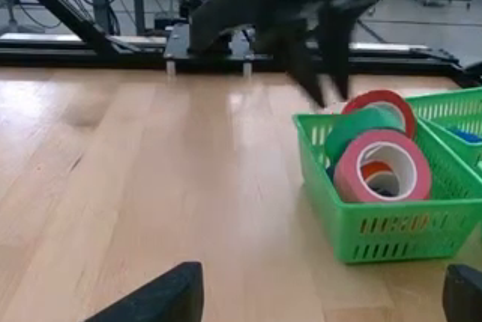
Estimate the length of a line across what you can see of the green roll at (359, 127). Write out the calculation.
Real size ≈ 5.6 cm
Endpoints: (325, 144), (391, 113)
Size in the image = √((391 − 325)² + (144 − 113)²) = 73 px
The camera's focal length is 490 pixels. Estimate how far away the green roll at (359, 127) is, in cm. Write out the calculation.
Depth = focal length × real size ÷ size in the image = 490 × 5.6 ÷ 73 = 37.6 cm
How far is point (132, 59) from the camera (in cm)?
68.6
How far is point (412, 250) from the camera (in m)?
0.34
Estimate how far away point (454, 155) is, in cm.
36.5
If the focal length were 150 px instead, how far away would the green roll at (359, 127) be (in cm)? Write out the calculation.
Depth = focal length × real size ÷ size in the image = 150 × 5.6 ÷ 73 = 11.5 cm
